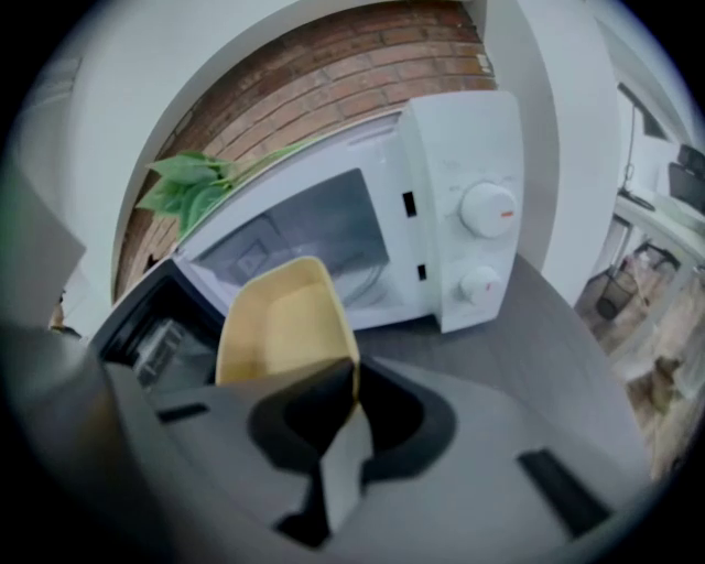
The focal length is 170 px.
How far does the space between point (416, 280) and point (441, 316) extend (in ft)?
0.18

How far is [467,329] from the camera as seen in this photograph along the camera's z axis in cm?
19.7

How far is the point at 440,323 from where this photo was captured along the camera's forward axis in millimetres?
198

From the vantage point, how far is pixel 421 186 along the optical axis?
0.11 metres

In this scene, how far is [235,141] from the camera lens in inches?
13.96

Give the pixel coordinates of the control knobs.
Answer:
(488, 209)

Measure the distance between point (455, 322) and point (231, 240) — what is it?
41.4cm

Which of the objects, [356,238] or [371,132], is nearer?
[371,132]

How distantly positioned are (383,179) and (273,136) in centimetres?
47.4

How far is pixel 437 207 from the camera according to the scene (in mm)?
107

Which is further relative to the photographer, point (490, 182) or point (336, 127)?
point (336, 127)

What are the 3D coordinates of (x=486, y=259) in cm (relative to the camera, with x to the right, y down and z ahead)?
(11.7, -1.6, 12.6)

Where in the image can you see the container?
(285,325)

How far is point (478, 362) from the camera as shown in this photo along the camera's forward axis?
16.0cm

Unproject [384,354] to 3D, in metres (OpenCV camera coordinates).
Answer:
(0.041, 0.108, 0.216)

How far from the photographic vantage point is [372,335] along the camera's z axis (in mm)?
247

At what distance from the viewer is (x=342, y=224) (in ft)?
1.28

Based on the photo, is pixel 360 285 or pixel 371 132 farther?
pixel 360 285

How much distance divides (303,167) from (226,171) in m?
0.17
